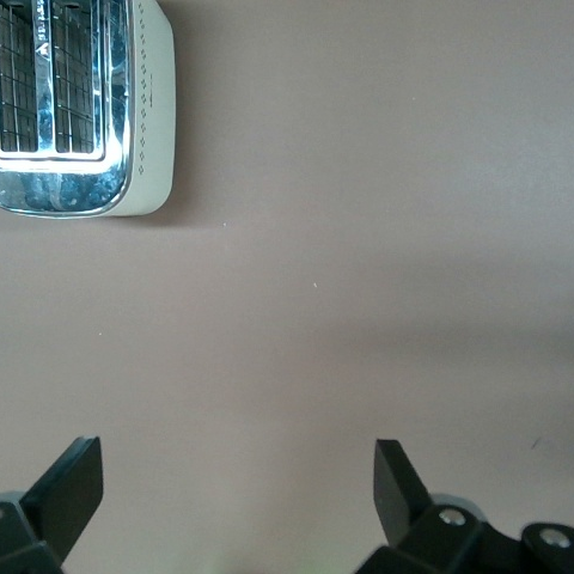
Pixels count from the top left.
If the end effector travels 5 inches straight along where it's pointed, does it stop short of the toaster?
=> yes
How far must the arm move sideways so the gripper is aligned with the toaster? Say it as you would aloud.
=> left: seven inches
